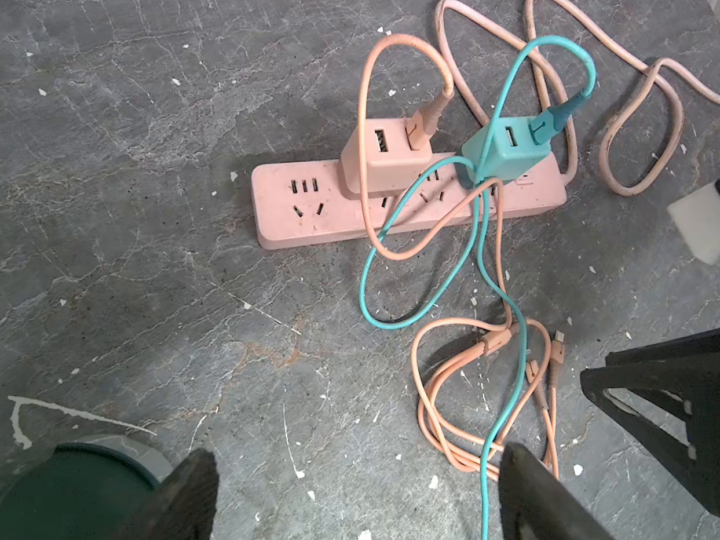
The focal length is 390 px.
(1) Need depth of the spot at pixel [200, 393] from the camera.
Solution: 22 centimetres.
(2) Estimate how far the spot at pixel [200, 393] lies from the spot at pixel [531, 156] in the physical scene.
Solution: 23 centimetres.
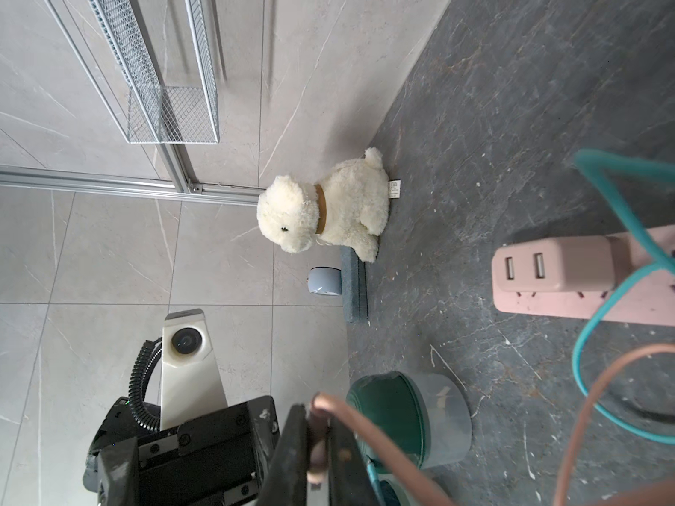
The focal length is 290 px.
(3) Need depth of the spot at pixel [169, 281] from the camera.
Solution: 69 centimetres.
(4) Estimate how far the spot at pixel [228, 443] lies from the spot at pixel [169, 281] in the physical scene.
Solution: 60 centimetres.
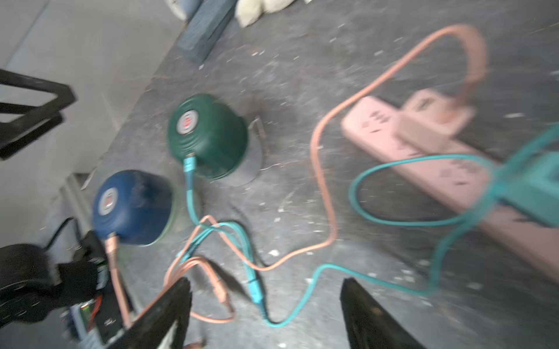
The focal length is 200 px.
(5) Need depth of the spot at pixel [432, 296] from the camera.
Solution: 18 centimetres.
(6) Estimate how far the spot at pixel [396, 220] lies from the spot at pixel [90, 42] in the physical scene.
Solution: 66 centimetres.
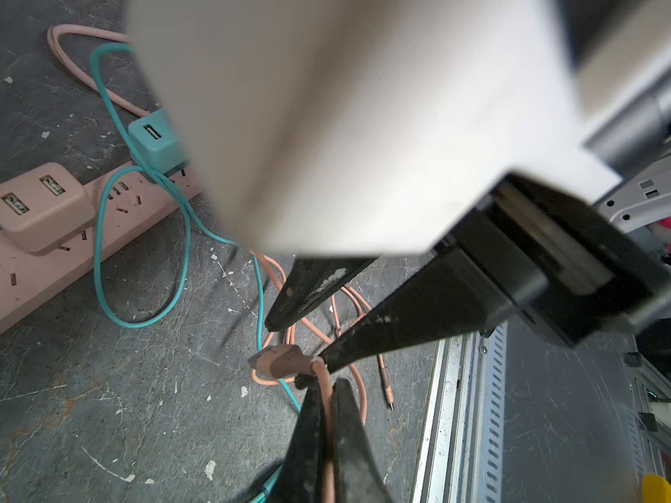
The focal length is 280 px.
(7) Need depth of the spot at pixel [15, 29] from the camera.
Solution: 23 centimetres.
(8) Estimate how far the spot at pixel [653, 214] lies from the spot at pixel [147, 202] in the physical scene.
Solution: 48 centimetres.
